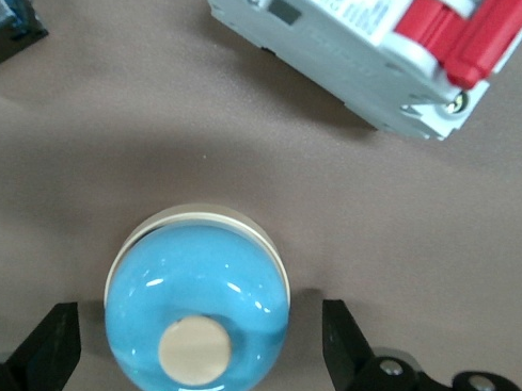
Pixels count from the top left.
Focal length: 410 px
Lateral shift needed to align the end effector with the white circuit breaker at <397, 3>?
Right 0.043 metres
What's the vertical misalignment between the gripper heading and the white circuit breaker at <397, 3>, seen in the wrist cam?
Up 0.099 metres
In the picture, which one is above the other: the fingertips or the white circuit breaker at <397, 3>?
The white circuit breaker at <397, 3>
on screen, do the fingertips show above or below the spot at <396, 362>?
Above
